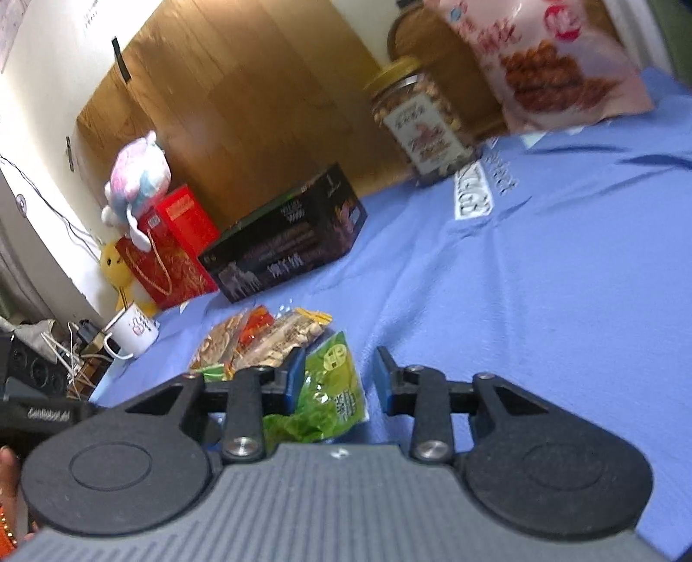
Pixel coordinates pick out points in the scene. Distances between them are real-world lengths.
Give an estimate of the distance between pixel (218,83) and pixel (591,124).
Answer: 55.1 cm
Not the pixel distance, the real one: how far is pixel (90,316) from pixel (595,203)?
Answer: 113.7 cm
Pixel (314,473) closer than pixel (591,124)?
Answer: yes
Could you estimate how far pixel (90,316) is from the camera?
Answer: 78.2 cm
Let me know how far beyond pixel (595,203) pixel (218,83) sits along the viewing direction.
Answer: 28.9 cm
How far off is pixel (219,27) from whoever took this picture?
Answer: 39.1 cm
Depth of pixel (421,402) from the viewer?
Answer: 7.8 cm
Using depth, how far is pixel (421,402) from pixel (219,27)?
Answer: 58.6 cm
